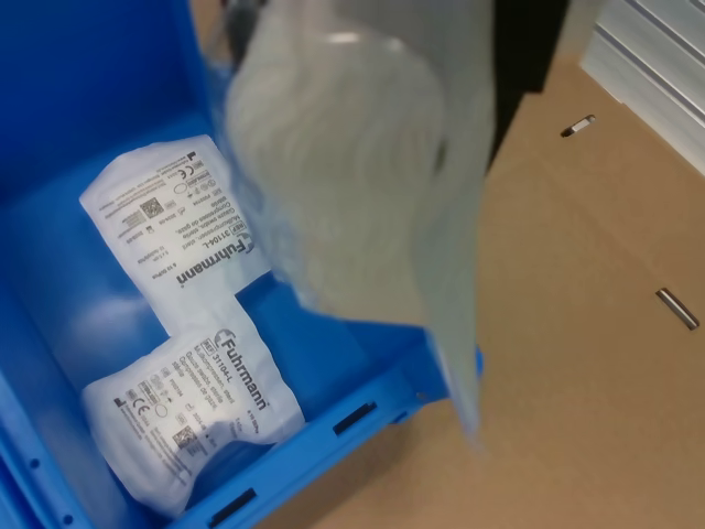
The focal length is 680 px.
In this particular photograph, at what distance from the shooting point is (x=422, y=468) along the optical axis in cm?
33.2

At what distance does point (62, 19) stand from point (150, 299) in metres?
0.128

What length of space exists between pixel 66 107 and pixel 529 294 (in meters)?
0.260

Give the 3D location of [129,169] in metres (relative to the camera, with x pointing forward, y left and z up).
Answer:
(0.337, 0.111, 0.046)

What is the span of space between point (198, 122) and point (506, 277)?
0.630 feet

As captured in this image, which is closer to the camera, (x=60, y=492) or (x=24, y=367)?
(x=60, y=492)

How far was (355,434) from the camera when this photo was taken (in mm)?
282

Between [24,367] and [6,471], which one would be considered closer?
[6,471]

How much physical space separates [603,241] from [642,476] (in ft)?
0.430

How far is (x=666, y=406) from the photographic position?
0.351 meters

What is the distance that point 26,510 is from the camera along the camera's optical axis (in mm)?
206

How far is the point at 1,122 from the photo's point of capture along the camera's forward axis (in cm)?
32.3

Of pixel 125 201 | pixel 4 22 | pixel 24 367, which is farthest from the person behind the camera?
pixel 125 201

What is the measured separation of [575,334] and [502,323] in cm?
3.9

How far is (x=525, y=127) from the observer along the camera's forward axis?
0.431 meters

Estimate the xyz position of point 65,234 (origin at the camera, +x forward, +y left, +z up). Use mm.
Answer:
(350, 148, 15)

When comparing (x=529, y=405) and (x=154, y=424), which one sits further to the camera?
(x=529, y=405)

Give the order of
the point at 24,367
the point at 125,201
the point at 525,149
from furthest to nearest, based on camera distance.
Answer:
the point at 525,149 → the point at 125,201 → the point at 24,367

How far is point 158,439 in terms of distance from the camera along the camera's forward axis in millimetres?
290

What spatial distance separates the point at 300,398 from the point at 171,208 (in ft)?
0.369

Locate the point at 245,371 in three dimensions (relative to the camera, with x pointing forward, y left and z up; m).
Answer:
(0.314, 0.051, -0.050)

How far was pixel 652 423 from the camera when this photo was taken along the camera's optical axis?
0.347 meters

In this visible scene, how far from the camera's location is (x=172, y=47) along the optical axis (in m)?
0.349
